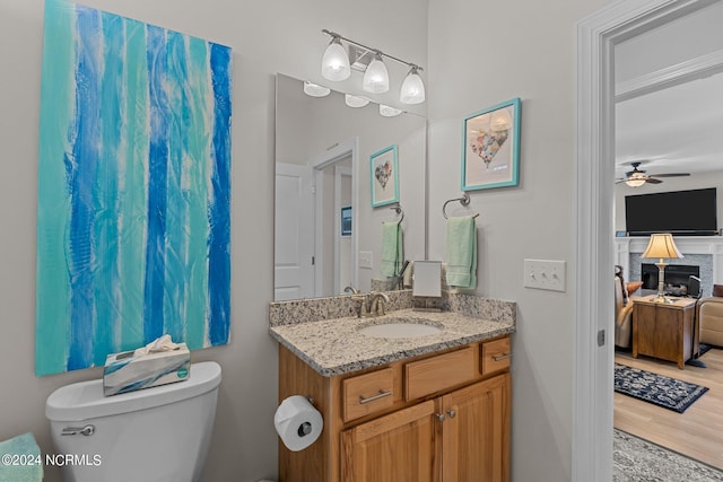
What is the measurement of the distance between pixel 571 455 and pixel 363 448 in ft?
2.76

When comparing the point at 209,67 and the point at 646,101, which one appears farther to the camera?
the point at 646,101

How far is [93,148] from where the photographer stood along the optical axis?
3.78 feet

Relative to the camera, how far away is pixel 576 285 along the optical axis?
4.38ft

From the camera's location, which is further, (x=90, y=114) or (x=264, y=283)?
(x=264, y=283)

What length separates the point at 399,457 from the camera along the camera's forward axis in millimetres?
1191

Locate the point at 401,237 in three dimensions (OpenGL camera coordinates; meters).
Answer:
(0.22, 0.02, -1.96)

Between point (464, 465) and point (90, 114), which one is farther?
point (464, 465)

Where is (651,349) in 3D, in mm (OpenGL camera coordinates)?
(2995, -1121, -3689)

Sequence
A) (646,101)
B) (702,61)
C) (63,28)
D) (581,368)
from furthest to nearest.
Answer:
(646,101)
(702,61)
(581,368)
(63,28)

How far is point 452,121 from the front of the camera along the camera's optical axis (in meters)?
1.86

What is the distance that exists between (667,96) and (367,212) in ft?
10.5

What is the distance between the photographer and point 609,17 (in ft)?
4.14

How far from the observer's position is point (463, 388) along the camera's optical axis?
4.47 feet

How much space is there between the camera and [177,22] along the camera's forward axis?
1.32 meters

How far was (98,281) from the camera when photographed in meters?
1.16

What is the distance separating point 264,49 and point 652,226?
8319 millimetres

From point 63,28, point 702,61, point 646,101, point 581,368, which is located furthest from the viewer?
point 646,101

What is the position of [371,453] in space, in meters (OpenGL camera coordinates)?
(0.03, -0.67, -1.13)

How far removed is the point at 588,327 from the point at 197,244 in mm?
1475

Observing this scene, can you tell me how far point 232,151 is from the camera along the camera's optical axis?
1.41 metres

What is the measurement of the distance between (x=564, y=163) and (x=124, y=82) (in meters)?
1.61

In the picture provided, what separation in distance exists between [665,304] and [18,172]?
4898 mm
